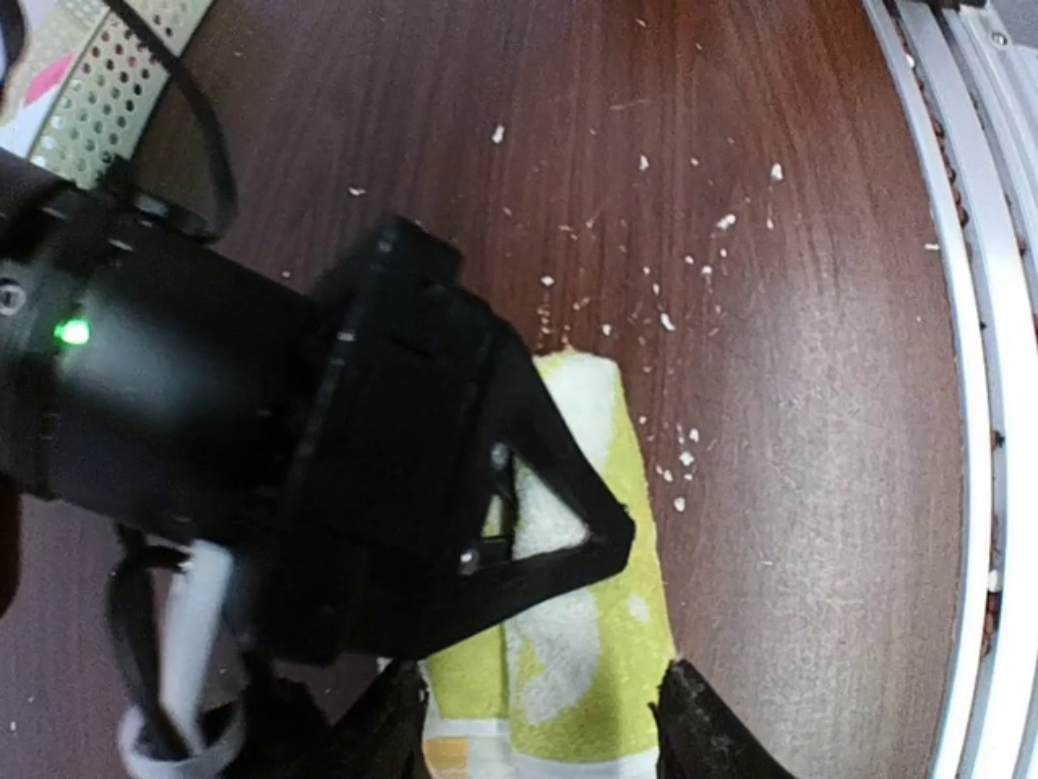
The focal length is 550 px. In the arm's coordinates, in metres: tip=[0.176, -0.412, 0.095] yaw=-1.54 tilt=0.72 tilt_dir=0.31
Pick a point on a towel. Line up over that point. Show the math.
Towel: at (545, 697)
Where the gripper would land: (574, 650)
Offset right in the image ~ -0.007 m
Offset up in the image ~ -0.014 m
Image right, in the arm's axes = (cos(yaw), sin(yaw)) = (cos(-1.54), sin(-1.54)) = (0.031, -1.000)
Image up, in the arm's axes = (-sin(yaw), cos(yaw)) = (1.000, 0.031)
Move = offset right * image right + offset up * image up = -0.007 * (0.031, -1.000) + (-0.014) * (1.000, 0.031) = (-0.014, 0.007) m
New position = tip + move = (0.176, -0.412) + (-0.014, 0.007) = (0.162, -0.405) m
Length of the move = sqrt((-0.014)**2 + 0.007**2) = 0.016 m
Lined up before the move (within 0.02 m)? 0.016 < 0.02, so yes
